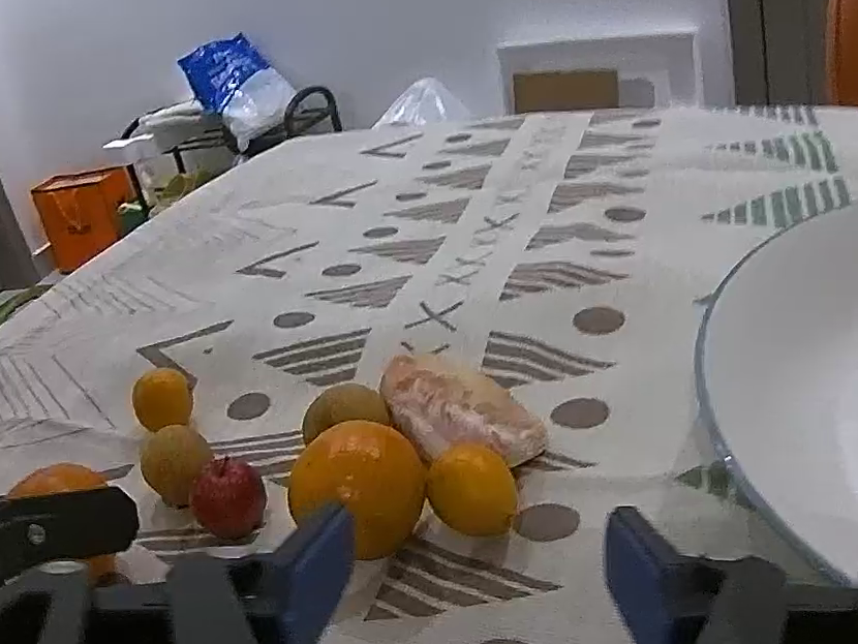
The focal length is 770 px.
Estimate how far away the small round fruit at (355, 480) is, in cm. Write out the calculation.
Physical size: about 3.6 cm
Edges: (304, 449), (418, 519)
Size in the image = sqrt((418 - 304)^2 + (519 - 449)^2) = 134 px
Depth = focal length * physical size / size in the image = 770 * 3.6 / 134 = 20.7 cm
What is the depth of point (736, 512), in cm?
19.4
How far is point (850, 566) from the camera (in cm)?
13.4
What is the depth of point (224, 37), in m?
1.942
